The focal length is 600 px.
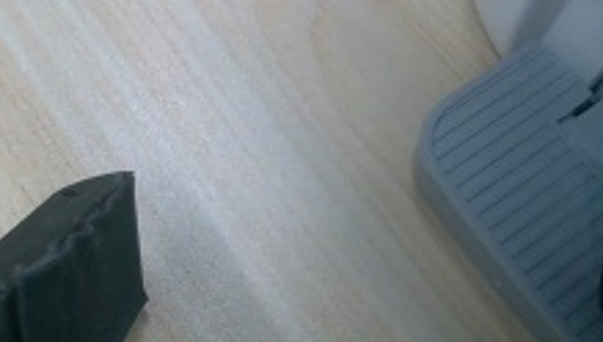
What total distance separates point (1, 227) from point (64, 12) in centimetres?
5.1

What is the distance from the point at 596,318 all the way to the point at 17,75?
0.396 feet

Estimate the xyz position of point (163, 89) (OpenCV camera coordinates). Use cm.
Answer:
(-2.9, -1.7, 12.7)

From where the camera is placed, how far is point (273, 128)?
0.410ft

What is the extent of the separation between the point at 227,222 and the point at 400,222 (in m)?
0.034

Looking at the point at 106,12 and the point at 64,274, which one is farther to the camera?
the point at 106,12

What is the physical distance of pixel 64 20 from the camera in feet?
0.432

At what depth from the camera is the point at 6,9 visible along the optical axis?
131 millimetres

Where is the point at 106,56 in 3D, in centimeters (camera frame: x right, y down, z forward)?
(-4.2, -2.5, 12.9)

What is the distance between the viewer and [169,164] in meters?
0.119

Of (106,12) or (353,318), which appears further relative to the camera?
(106,12)

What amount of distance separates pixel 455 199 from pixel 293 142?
35 millimetres

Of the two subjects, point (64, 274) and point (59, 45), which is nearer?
point (64, 274)

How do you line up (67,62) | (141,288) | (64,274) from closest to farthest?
1. (64,274)
2. (141,288)
3. (67,62)

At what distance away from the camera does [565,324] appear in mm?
102

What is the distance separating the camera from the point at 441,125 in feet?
0.374

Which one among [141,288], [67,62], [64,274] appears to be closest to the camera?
[64,274]

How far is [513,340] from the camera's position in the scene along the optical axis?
4.35 inches

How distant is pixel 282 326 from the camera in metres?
0.107

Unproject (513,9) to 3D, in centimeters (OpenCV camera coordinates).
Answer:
(4.4, -3.4, 12.3)

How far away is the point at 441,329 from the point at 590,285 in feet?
0.089

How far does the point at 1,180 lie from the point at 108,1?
4.7cm

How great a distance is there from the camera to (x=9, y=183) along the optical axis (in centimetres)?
11.4
